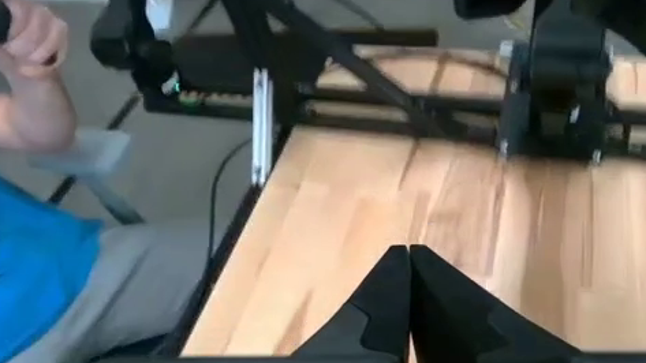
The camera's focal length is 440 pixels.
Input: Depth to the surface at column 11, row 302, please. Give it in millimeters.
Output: 768 mm
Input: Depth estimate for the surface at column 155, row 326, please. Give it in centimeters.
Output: 83.2 cm
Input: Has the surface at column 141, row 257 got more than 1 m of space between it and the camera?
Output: no
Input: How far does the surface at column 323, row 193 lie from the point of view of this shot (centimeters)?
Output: 59.5 cm
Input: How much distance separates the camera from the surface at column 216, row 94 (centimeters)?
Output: 75.9 cm
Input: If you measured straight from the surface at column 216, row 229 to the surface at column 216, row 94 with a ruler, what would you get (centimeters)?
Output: 26.0 cm
